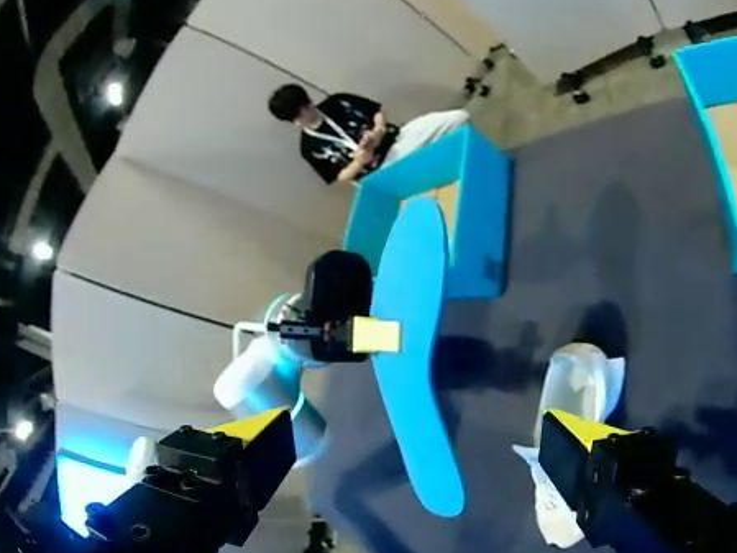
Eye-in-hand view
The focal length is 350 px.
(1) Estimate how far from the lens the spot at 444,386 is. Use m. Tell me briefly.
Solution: The depth of the spot at 444,386 is 0.63m.
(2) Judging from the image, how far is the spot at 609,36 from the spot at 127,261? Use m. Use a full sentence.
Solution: The distance of the spot at 609,36 from the spot at 127,261 is about 2.55m.
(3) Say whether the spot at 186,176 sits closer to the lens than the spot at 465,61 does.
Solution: Yep
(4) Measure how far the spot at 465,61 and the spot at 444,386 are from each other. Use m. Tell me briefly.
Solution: Straight-line distance, the spot at 465,61 to the spot at 444,386: 2.29m.
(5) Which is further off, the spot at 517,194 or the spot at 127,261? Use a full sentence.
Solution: Comparing the spot at 127,261 and the spot at 517,194, the more distant object is the spot at 127,261.
